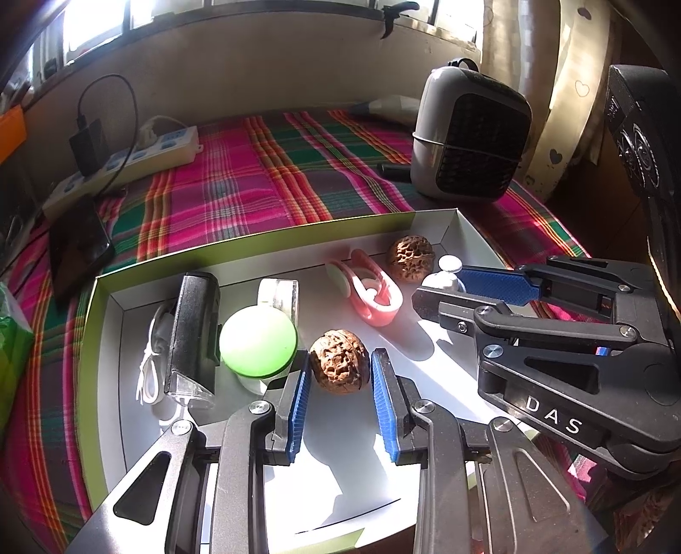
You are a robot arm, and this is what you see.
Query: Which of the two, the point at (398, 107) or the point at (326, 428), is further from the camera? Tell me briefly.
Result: Farther: the point at (398, 107)
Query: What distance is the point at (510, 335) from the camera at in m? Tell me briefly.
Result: Roughly 0.079 metres from the viewpoint.
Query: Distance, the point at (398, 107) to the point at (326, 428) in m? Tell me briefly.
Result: Approximately 0.428 metres.
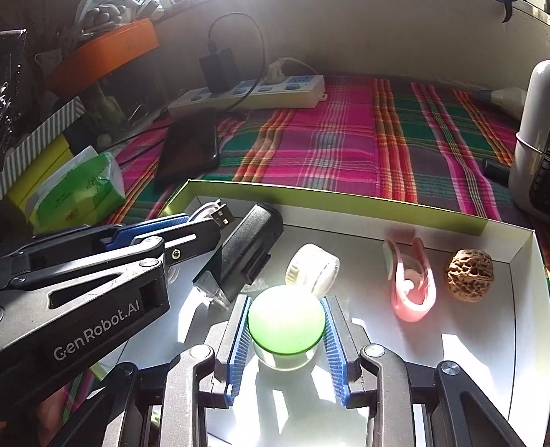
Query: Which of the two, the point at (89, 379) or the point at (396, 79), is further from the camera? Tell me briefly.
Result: Farther: the point at (396, 79)
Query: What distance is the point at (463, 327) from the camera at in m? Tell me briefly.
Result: Roughly 0.106 metres from the viewpoint.
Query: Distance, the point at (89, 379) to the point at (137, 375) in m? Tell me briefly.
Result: Approximately 0.131 metres.
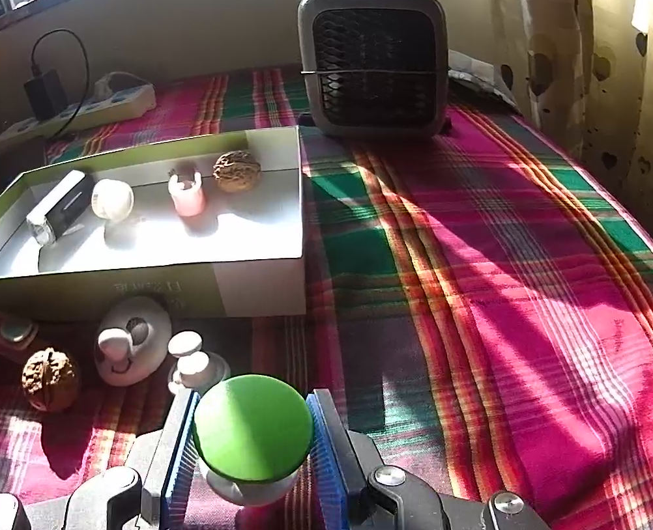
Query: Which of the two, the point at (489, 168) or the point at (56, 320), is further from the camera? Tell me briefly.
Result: Farther: the point at (489, 168)
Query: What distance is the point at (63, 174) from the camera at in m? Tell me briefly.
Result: Roughly 0.276 metres from the viewpoint.
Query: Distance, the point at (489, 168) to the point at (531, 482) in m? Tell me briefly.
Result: Approximately 0.244 metres.
